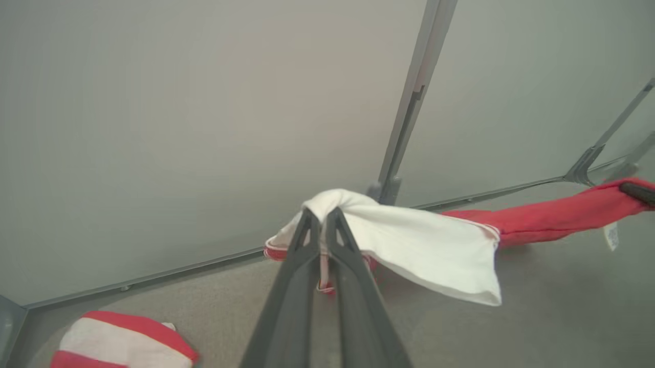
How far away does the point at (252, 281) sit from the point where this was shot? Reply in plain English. The estimated depth of the point at (252, 281) from the camera is 34.3 cm.
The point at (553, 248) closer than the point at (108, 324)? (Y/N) N
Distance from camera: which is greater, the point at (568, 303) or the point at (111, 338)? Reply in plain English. Of the point at (568, 303) and the point at (111, 338), the one sitting further away is the point at (568, 303).
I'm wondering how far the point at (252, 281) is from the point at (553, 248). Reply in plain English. The point at (553, 248) and the point at (252, 281) sit about 50.8 cm from each other.
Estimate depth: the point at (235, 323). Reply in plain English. The point at (235, 323) is at a depth of 29.6 cm.
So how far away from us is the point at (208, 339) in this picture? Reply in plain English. In camera coordinates, the point at (208, 339) has a depth of 28.0 cm.
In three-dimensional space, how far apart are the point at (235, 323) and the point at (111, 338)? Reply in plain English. Measured in 3D, the distance from the point at (235, 323) to the point at (111, 338) is 13.3 cm.
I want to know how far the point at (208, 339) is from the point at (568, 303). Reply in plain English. Straight-line distance, the point at (208, 339) to the point at (568, 303): 48.7 cm.
